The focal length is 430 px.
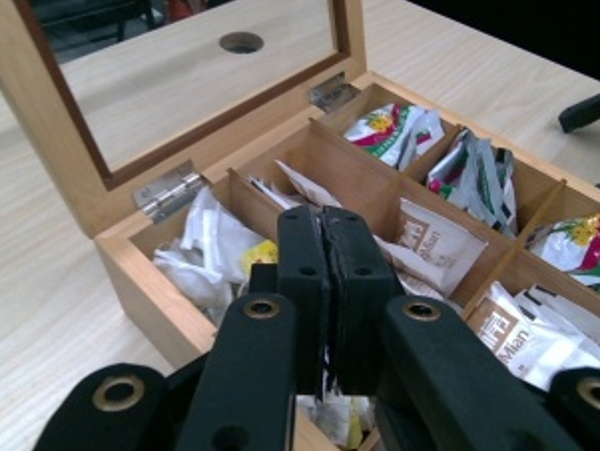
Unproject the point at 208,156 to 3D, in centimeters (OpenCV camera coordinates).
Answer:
(-5.2, -3.9, 24.2)

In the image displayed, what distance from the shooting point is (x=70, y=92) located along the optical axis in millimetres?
182

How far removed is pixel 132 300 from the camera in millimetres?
221

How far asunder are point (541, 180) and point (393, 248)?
0.370 ft

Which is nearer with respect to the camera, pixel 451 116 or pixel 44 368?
pixel 44 368

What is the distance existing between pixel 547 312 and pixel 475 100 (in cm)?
28.2

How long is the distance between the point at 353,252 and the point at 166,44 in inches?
7.21

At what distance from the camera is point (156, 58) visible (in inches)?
8.58

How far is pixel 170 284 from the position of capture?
0.19m

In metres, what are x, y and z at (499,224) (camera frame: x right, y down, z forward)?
(0.104, -0.001, 0.231)

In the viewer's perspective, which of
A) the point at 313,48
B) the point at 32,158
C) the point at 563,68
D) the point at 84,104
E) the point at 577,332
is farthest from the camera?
the point at 563,68

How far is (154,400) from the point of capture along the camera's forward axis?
0.06 m

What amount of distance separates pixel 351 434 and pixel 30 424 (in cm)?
16.6

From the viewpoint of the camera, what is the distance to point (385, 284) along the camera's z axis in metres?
0.08

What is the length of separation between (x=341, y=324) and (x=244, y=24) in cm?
22.5

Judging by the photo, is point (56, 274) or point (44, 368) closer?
point (44, 368)

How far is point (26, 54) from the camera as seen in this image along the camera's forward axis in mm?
165

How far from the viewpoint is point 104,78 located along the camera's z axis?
19.7 centimetres

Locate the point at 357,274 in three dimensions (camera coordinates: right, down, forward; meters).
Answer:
(0.011, 0.009, 0.085)

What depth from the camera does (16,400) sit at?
0.22 m

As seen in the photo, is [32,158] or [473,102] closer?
[32,158]

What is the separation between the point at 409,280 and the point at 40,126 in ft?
0.64

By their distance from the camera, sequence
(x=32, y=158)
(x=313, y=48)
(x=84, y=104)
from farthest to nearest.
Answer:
(x=32, y=158), (x=313, y=48), (x=84, y=104)
